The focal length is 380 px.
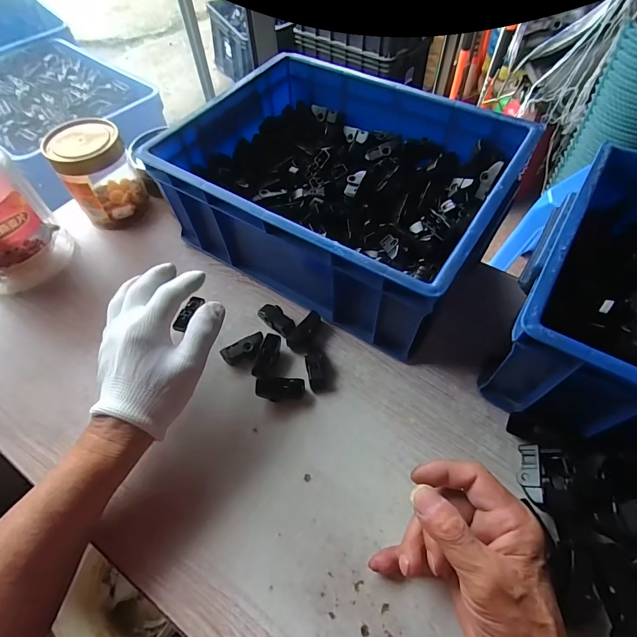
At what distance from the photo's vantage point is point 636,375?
24.2 centimetres

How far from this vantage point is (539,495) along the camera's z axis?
29.6 centimetres

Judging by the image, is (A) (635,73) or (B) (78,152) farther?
(A) (635,73)

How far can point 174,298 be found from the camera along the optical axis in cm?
32.1

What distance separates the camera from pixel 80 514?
275 millimetres

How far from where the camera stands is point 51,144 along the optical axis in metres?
0.432

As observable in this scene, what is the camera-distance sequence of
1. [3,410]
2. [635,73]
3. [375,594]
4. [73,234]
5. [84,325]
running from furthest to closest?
[635,73] > [73,234] > [84,325] > [3,410] > [375,594]

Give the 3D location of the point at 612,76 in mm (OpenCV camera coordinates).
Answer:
(796, -655, 1017)

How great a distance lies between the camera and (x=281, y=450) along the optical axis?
13.68 inches

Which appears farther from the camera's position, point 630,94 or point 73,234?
point 630,94

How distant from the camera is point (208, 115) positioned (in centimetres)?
43.2

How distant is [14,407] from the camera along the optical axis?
1.213 feet

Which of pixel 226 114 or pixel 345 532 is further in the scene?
pixel 226 114

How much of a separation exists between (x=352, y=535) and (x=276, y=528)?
6.3cm

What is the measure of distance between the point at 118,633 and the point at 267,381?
802 mm

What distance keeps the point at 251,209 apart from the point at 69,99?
3.554 feet

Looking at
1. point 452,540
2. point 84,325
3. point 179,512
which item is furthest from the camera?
point 84,325

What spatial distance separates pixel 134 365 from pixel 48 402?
158 millimetres

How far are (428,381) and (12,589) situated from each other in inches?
14.02

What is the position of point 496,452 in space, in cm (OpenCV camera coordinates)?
(16.1, 12.1, 34.0)

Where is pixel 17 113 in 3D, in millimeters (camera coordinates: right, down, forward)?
(-820, -559, 1026)

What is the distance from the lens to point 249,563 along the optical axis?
0.300m

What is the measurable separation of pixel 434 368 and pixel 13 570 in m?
0.368
